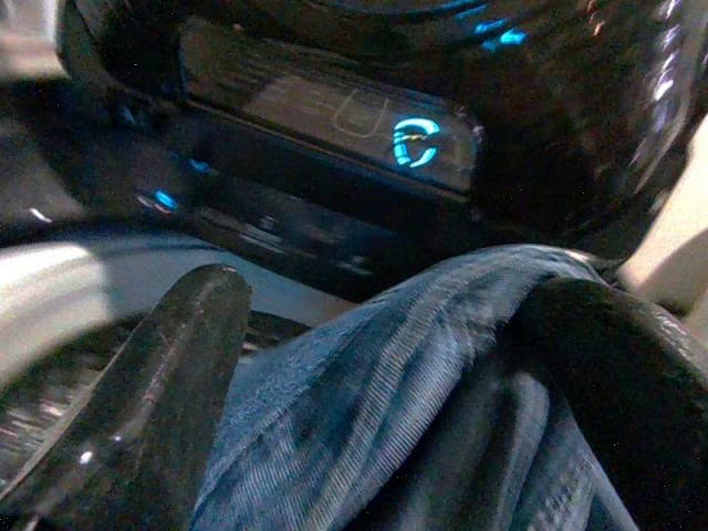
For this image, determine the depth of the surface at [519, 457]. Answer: 91 millimeters, roughly.
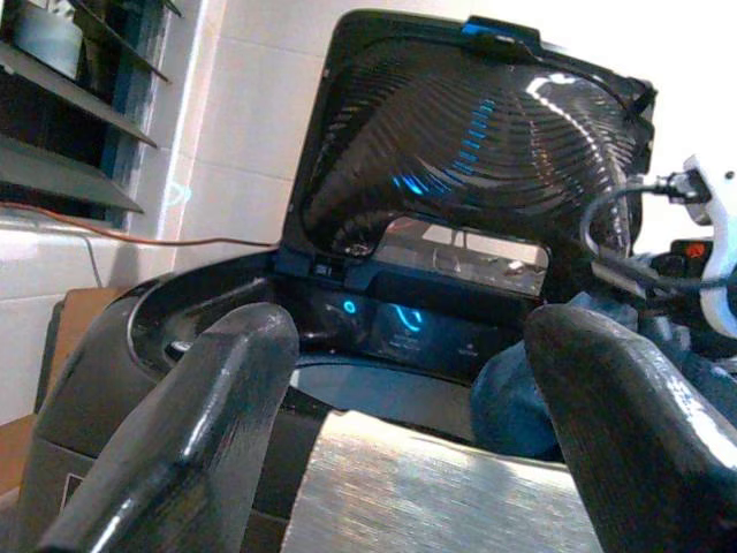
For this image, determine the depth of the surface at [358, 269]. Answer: 683 millimeters, roughly.
